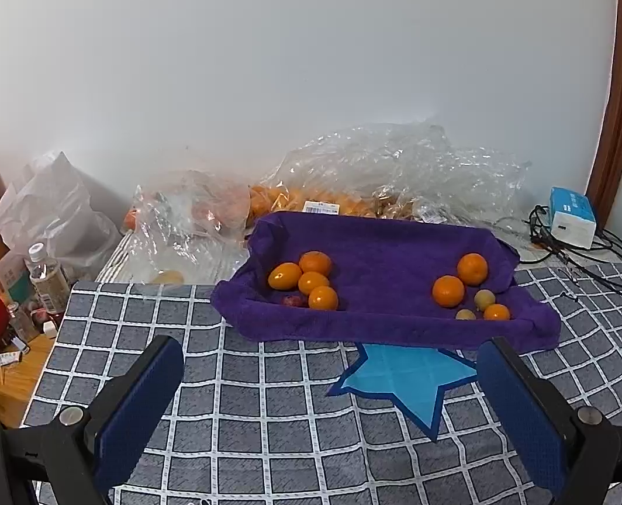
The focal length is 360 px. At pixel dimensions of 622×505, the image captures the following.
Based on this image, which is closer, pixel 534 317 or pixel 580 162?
pixel 534 317

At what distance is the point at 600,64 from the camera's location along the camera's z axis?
1.622ft

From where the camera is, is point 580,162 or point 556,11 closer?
point 556,11

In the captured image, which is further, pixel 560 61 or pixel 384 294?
pixel 560 61

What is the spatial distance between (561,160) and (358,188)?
46.8 cm

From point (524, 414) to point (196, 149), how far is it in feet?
2.118

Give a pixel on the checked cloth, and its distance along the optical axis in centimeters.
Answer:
(277, 444), 27.6 centimeters

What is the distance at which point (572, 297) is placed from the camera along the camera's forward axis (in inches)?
16.04

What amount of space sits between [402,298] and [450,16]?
478 mm

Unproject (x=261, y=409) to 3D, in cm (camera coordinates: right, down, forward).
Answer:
(-4.7, 14.4, 30.7)

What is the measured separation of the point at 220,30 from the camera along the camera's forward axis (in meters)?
0.500

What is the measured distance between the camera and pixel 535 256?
0.506 m

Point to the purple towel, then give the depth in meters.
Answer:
(383, 263), 0.487 meters

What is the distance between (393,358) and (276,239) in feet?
0.741

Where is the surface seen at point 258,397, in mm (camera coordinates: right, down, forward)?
(-51, 137, 319)

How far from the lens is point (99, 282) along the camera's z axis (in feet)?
1.347

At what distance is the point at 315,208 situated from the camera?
0.557 m

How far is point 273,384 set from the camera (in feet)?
1.087

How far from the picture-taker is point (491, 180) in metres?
0.571
